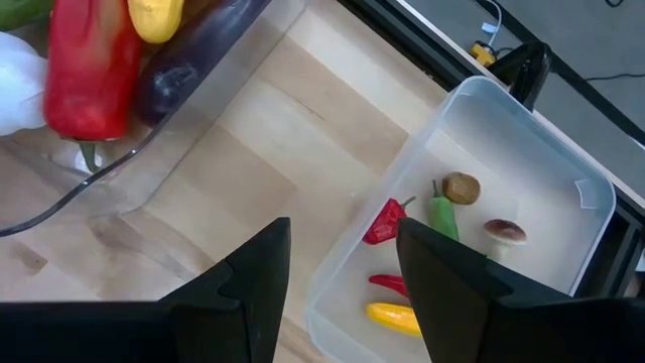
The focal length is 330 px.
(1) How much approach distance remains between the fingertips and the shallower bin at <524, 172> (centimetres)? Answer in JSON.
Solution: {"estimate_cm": 14.0}
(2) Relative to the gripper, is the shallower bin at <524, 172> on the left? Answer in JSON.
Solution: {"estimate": false}
